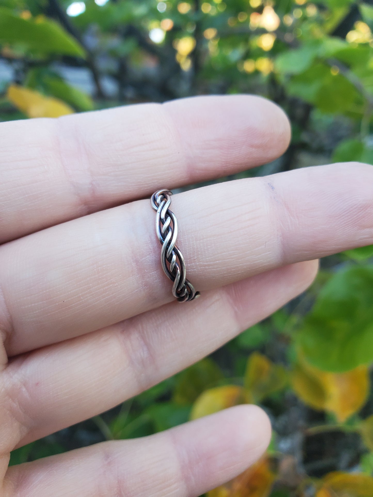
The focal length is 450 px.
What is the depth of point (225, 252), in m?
0.076
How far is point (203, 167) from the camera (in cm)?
8.5
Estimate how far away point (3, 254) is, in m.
0.078
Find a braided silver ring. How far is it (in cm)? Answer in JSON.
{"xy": [171, 247], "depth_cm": 7.3}
